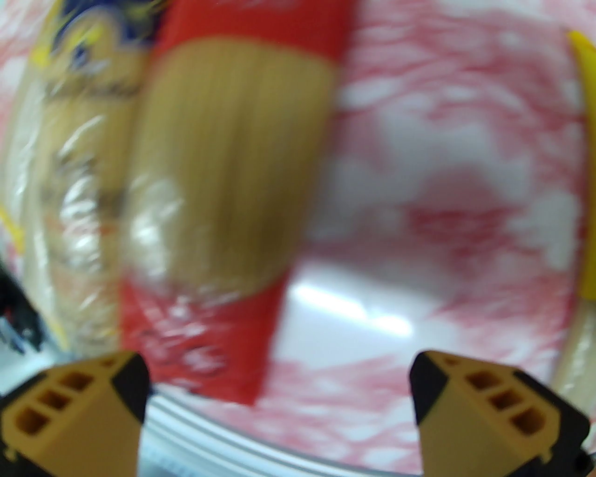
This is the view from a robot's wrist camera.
Next: depth of pixel (199, 459) minus depth of pixel (381, 82). In mm, please. Digits only.
=> 82
Measure the straight-line distance from pixel (384, 249) to pixel (199, 459). In mm, please. Digits only.
=> 240
Depth order question: does pixel (268, 102) come after pixel (384, 249) going away from the camera?
=> Nope.
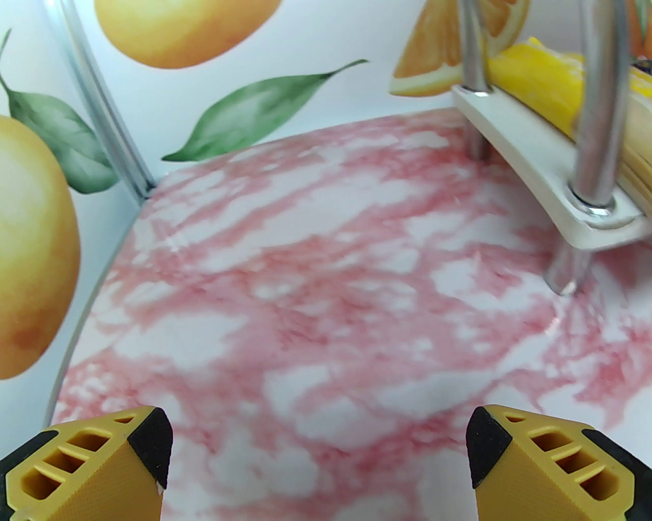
Measure the straight-line distance from pixel (235, 159) to pixel (236, 294). In mm, please. Digits only.
=> 225
Depth order question: does pixel (236, 294) come after pixel (235, 159) going away from the camera?
=> Nope.
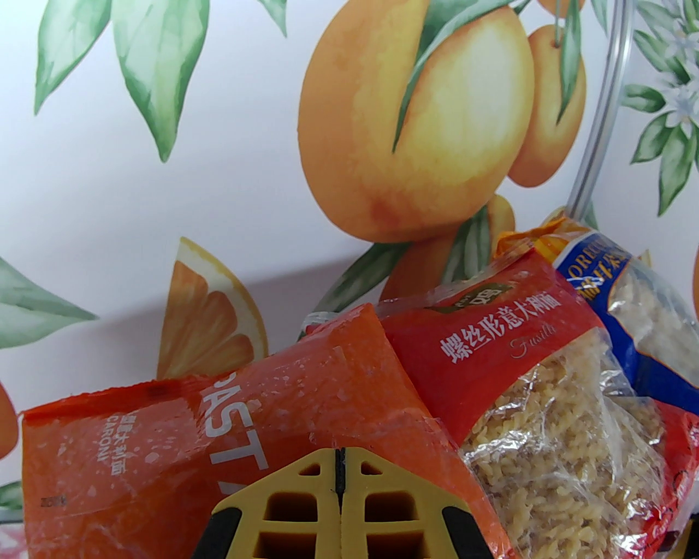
Measure the straight-line distance from pixel (167, 218) to pixel (548, 95). In mm, please. Digits only.
=> 465
Depth order question: does pixel (300, 60) come after pixel (548, 95) going away from the camera?
=> Nope.
